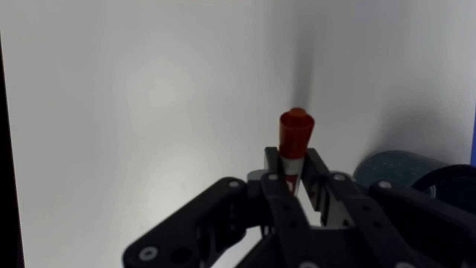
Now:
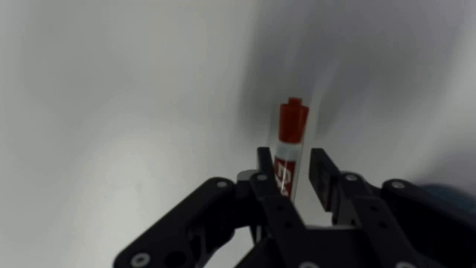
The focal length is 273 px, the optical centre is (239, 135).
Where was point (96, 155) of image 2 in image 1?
[154, 164]
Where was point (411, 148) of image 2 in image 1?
[364, 123]
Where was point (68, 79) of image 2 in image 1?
[131, 120]
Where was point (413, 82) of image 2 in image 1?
[352, 77]
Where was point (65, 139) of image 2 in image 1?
[134, 158]
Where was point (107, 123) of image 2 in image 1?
[157, 143]
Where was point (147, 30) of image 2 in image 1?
[173, 81]
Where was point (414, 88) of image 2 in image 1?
[354, 81]
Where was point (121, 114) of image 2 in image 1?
[165, 136]
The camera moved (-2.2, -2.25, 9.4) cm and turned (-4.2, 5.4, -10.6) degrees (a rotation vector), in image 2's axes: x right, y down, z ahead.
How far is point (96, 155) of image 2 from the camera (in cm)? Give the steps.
Same point in image 1: (154, 164)
Lens distortion: small
With the camera's turn undone = (154, 164) rotated by (4.2, -5.4, 10.6) degrees = (123, 126)
Parallax in y = 126 - 155 = -29 px
Pixels from centre = 126 - 135 = -9 px
Depth = (focal length * move down - pixels from centre * move ahead) / parallax = (273 * (-2.25) - (-9) * 9.4) / (-29) = (-614.25 - (-84.6)) / (-29) = -529.65 / (-29) = 18.3 cm
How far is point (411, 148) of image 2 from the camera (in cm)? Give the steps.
Same point in image 1: (364, 123)
Lens distortion: small
With the camera's turn undone = (364, 123) rotated by (4.2, -5.4, 10.6) degrees = (336, 124)
Parallax in x = 336 - 411 = -75 px
Pixels from centre = 336 - 239 = 97 px
Depth = (focal length * move right - pixels from centre * move ahead) / parallax = (273 * (-2.2) - 97 * 9.4) / (-75) = (-600.6 - 911.8) / (-75) = -1512.4 / (-75) = 20.2 cm
